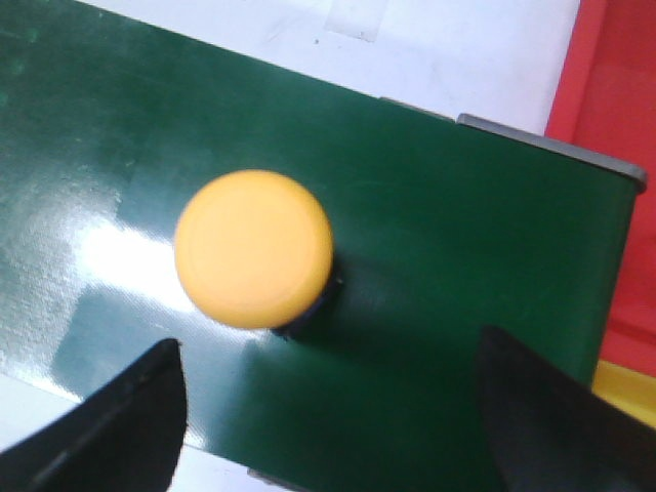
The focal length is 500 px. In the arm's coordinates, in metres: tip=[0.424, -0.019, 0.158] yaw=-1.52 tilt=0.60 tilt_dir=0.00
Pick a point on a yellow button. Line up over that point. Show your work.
Yellow button: at (253, 236)
Where the gripper would land: (330, 368)
Error right in the image ≈ -0.019 m
Error up in the image ≈ 0.029 m
Image right, in the arm's axes = (cos(yaw), sin(yaw)) = (cos(-1.52), sin(-1.52)) = (0.051, -0.999)
Image up, in the arm's axes = (-sin(yaw), cos(yaw)) = (0.999, 0.051)
Move = error right × image right + error up × image up = -0.019 × (0.051, -0.999) + 0.029 × (0.999, 0.051) = (0.028, 0.020) m
Target = tip + move = (0.424, -0.019) + (0.028, 0.020) = (0.452, 0.001) m
Distance to move = √(0.028² + 0.020²) = 0.034 m
Lined up before the move (within 0.02 m)? 0.034 ≥ 0.02, so no
